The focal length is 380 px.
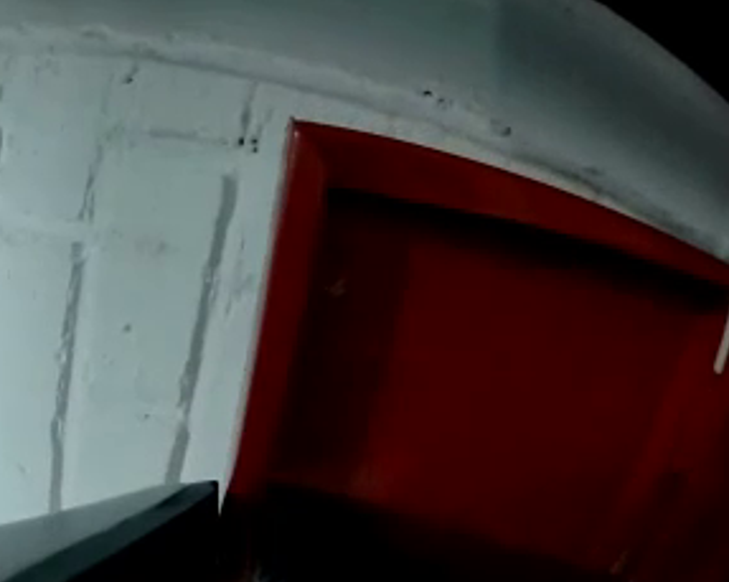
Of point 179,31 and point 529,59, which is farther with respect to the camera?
point 529,59

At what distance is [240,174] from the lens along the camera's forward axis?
15.6 centimetres

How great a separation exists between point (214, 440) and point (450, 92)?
194mm

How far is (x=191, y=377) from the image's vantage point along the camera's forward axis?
16.1cm

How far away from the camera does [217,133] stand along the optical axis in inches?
5.94

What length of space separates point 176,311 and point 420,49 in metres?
0.16

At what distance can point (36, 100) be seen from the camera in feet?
0.41

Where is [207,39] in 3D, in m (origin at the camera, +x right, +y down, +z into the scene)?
(-0.061, -0.110, 0.139)

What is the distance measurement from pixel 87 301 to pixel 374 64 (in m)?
0.17

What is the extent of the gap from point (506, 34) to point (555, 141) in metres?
0.05

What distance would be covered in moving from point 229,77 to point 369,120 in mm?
64

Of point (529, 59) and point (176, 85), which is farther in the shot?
point (529, 59)

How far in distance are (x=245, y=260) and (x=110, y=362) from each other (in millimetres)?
81

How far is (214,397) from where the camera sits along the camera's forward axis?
0.17m

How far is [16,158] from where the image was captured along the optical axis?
126 millimetres

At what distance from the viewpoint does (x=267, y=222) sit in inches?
6.37

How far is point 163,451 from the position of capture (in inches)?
6.37

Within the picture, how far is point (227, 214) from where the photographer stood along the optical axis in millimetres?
157

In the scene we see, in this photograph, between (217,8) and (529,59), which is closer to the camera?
(217,8)

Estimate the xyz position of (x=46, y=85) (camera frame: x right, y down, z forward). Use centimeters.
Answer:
(-14.0, -10.0, 12.6)

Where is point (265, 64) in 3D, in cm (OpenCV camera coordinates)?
(-3.8, -9.8, 14.9)
